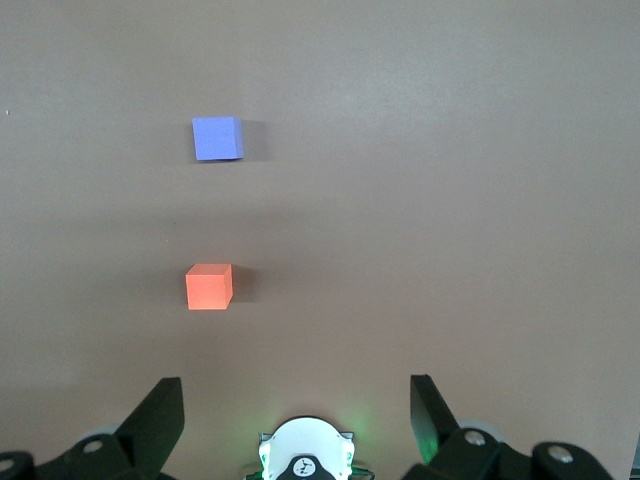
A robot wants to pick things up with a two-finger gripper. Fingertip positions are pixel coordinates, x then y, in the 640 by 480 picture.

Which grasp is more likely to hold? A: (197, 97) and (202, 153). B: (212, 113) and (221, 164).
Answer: B

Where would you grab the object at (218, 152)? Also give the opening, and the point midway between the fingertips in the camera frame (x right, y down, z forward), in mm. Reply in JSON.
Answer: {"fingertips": [[221, 115], [224, 161]], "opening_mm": 68, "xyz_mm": [-154, -158, 596]}

